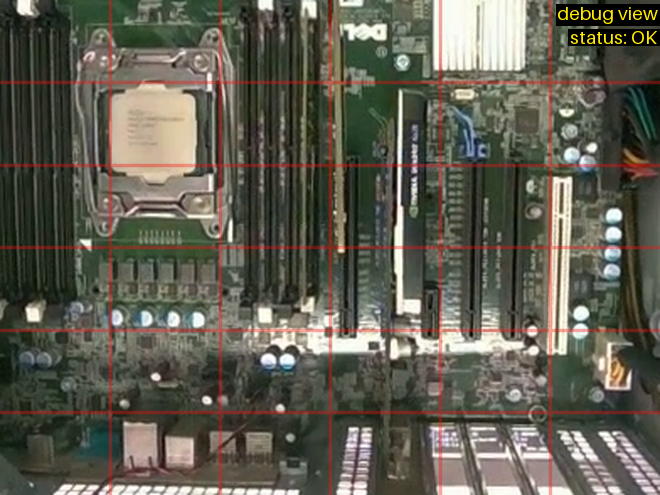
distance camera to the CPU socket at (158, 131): 0.329 metres
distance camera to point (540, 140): 0.319 metres
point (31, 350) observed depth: 0.351 metres
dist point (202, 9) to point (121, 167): 0.087 metres
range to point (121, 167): 0.333 metres
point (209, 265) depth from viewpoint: 0.338 metres
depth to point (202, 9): 0.327 metres
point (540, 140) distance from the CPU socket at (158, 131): 0.187 metres
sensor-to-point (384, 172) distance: 0.327 metres
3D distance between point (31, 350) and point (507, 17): 0.289 metres
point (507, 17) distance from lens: 0.304 metres
